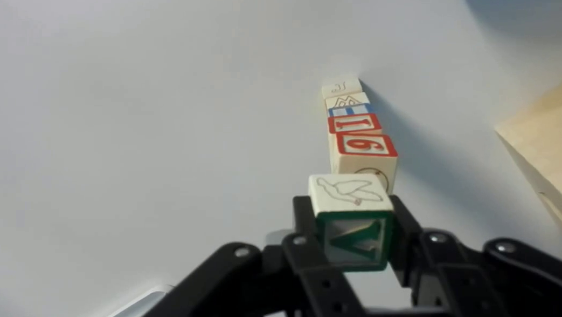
How far off is the white table at [146, 139] from whoever took this picture? (in cm) Round it.
Approximately 37 cm.
Estimate the distance from the camera to the small cream wooden square block at [352, 233]. (in cm) Round it.
It's about 15 cm away.
What's the z-distance of point [318, 270] from the camera? (in cm) Round it.
I'd estimate 10 cm.
Point [111, 32] — depth? (in cm) Round it.
Its depth is about 32 cm.
Roughly how far is the white table at [146, 139] from the small cream wooden square block at [352, 233] in the actual scene? (in cm) Round it.
They're about 27 cm apart.
Looking at this photo, what's the depth of point [321, 179]? (in cm) Round it.
17 cm or so.
If you measured from the camera, how much farther would point [375, 291] be than point [449, 209]? (in cm) Round it.
by 6 cm
I need to know if point [154, 24] is closer than 80 cm to the camera.
Yes.
